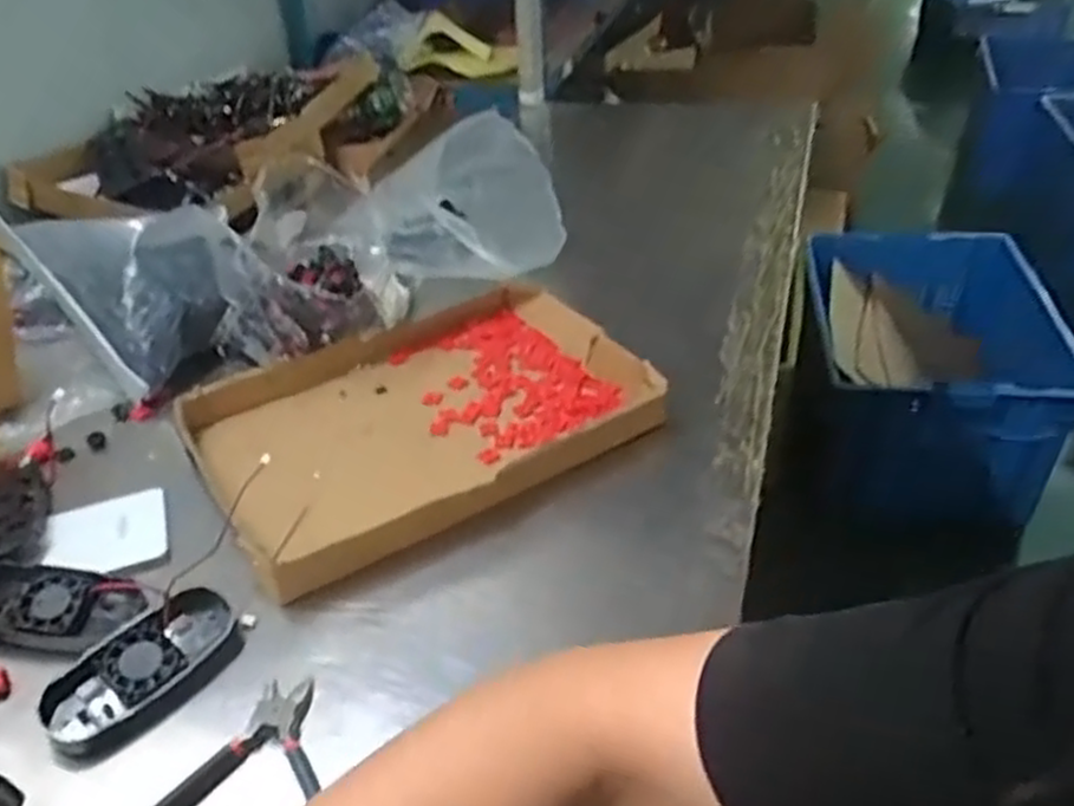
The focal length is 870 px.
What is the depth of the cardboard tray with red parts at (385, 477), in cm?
65.6
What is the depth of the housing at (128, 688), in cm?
49.4
